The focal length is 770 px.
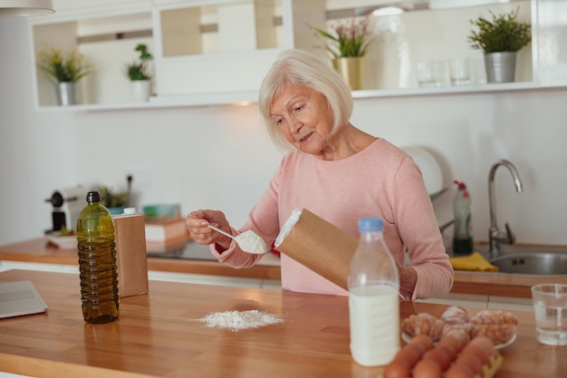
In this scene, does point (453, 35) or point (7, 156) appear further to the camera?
point (7, 156)

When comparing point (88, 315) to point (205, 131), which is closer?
point (88, 315)

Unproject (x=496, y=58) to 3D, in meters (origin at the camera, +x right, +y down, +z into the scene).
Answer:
(0.81, -0.49, 2.92)

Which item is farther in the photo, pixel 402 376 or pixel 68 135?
pixel 68 135

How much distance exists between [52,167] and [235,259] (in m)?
2.40

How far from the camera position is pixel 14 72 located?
4242 millimetres

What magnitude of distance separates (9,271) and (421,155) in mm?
1671

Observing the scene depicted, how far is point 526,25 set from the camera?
9.77ft

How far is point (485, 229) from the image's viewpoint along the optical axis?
10.6 feet

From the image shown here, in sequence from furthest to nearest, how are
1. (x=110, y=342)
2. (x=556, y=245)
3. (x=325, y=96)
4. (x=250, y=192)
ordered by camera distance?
(x=250, y=192) → (x=556, y=245) → (x=325, y=96) → (x=110, y=342)

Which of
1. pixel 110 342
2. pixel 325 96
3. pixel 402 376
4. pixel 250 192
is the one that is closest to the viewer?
pixel 402 376

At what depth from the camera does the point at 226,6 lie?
3.29m

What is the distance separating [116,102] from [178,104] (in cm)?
53

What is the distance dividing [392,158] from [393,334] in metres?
0.71

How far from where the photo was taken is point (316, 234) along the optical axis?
1.61m

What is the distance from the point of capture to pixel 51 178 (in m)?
4.25

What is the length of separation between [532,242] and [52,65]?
2393 millimetres

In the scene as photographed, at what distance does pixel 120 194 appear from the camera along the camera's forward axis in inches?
152

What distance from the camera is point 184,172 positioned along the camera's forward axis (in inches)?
152

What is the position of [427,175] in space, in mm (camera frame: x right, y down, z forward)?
(593, -56, 3189)

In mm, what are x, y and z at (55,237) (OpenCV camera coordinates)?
(-1053, 226, 3570)

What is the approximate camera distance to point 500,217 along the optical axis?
10.5 ft

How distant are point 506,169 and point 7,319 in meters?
2.07
